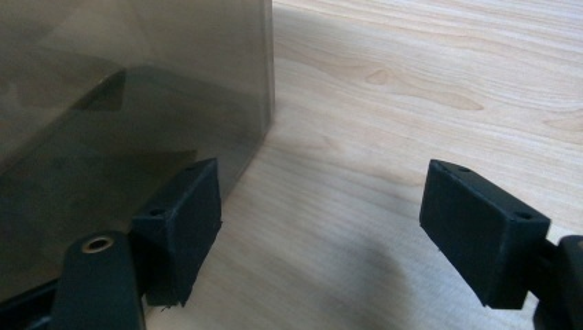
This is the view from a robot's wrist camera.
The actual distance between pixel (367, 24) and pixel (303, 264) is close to 174 millimeters.
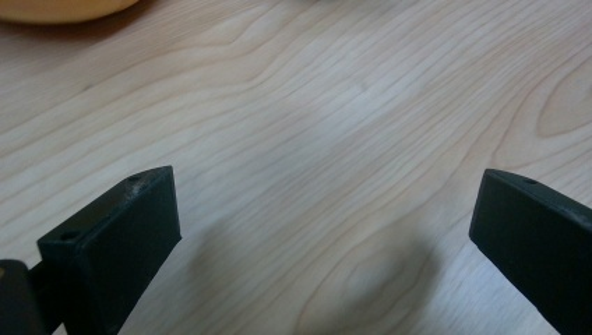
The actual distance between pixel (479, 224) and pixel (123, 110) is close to 140 millimeters.
